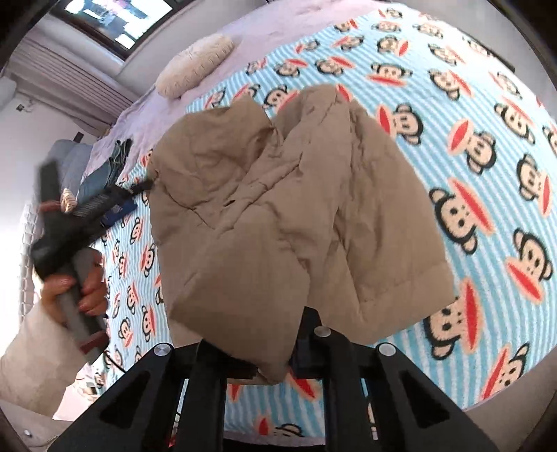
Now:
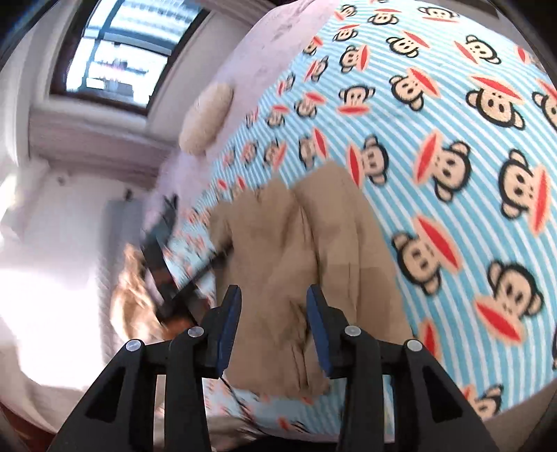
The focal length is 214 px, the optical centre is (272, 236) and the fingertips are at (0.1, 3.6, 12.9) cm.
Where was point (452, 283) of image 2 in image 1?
[487, 244]
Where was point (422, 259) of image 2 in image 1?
[459, 217]
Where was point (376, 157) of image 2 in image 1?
[409, 121]
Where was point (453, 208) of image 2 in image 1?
[483, 180]
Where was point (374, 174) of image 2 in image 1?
[407, 133]
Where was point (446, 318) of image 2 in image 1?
[485, 277]
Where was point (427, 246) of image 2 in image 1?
[463, 206]
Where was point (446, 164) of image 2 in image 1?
[476, 145]
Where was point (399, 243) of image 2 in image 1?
[437, 197]
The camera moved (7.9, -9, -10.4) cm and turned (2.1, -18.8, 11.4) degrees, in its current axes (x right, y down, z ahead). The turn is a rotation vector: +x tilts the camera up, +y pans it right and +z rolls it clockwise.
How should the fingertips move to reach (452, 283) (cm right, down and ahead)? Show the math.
Match in image 1: (487, 244)
Lens distortion: too large to triangulate
Depth by eye ≈ 16.8 cm
Right of the camera ≈ 19.7 cm
Down from the camera ≈ 5.1 cm
From the fingertips = (right, down, depth) - fingertips = (19.7, 5.1, 16.8) - (0.1, 3.6, 12.9) = (19.6, 1.5, 3.9) cm
Would closing now pinch that exact spot? no
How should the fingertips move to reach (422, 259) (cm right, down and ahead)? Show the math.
Match in image 1: (459, 217)
Lens distortion: too large to triangulate
Depth by eye ≈ 20.3 cm
Right of the camera ≈ 17.4 cm
Down from the camera ≈ 2.6 cm
From the fingertips = (right, down, depth) - fingertips = (17.4, 2.6, 20.3) - (0.1, 3.6, 12.9) = (17.3, -1.0, 7.4) cm
Would closing now pinch that exact spot? no
